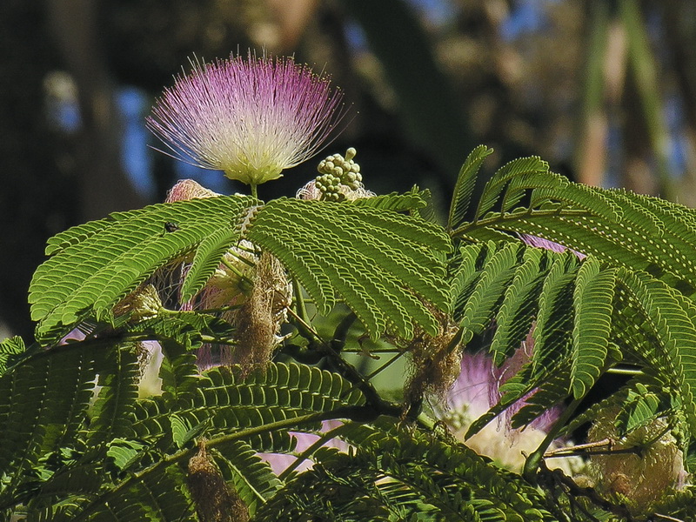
Operator: Checking: how far is the cluster of green buds seen at (338,176) from my camera right now? (Unit: cm)
Robot: Approx. 38.9 cm.
Operator: Not the length, the width: how wide is the cluster of green buds seen at (338,176)? (Unit: cm)
Robot: Approx. 1.5 cm.
Operator: Quick question, how long is the silk tree blossom seen at (246,117)? (Unit: cm)
Robot: Approx. 4.9 cm.
